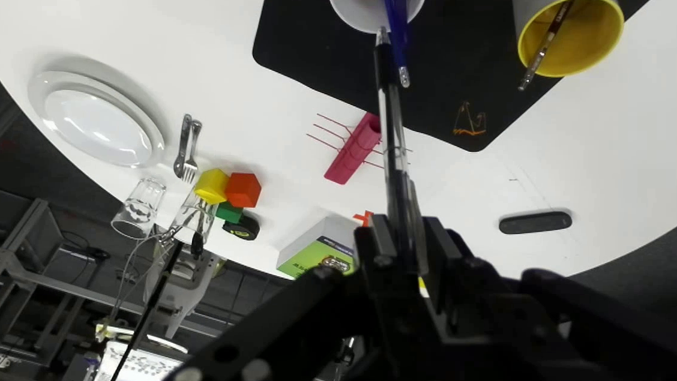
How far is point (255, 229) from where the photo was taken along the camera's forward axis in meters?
0.976

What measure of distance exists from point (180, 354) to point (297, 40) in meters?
1.766

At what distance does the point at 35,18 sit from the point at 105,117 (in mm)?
182

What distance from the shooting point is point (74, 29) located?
625mm

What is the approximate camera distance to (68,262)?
339.2 centimetres

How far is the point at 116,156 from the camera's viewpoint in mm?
843

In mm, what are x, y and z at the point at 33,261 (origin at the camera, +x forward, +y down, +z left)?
(2986, 498, 2127)

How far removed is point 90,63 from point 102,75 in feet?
0.082

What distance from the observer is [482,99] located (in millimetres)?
581

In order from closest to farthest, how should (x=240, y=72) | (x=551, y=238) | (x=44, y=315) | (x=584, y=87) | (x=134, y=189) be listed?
(x=584, y=87)
(x=240, y=72)
(x=551, y=238)
(x=134, y=189)
(x=44, y=315)

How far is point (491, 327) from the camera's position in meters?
0.100

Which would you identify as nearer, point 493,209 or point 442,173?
point 442,173

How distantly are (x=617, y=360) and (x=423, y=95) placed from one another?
1.701 ft

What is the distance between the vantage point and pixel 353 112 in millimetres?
651

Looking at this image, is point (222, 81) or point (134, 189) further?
point (134, 189)

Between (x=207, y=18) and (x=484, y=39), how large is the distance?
34.7 centimetres

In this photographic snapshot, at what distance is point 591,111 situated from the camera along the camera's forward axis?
0.567 m

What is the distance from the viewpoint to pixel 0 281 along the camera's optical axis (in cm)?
308.7

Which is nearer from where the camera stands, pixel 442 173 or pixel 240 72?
pixel 240 72

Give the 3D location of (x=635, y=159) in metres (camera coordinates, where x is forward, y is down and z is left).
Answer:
(0.617, -0.044, -0.415)

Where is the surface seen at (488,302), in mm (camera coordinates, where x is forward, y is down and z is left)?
(104, 27, -36)

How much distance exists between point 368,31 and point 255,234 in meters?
0.660

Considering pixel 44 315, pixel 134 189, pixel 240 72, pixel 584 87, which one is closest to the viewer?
pixel 584 87
